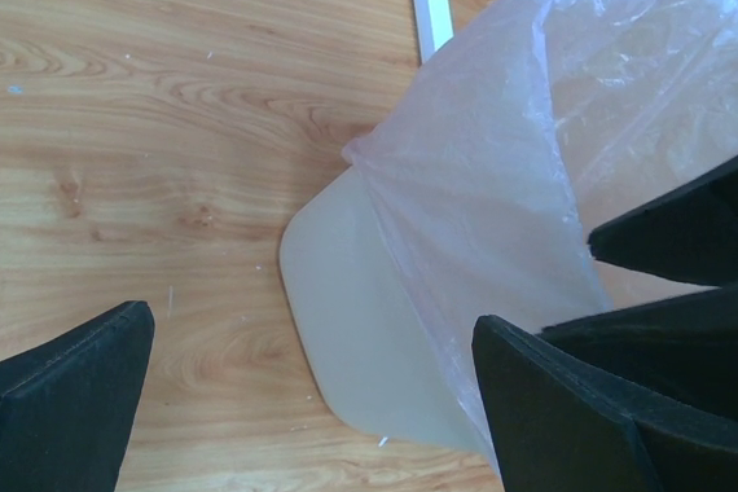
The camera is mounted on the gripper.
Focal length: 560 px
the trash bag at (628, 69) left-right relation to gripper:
Right
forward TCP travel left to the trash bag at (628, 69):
18.5 centimetres
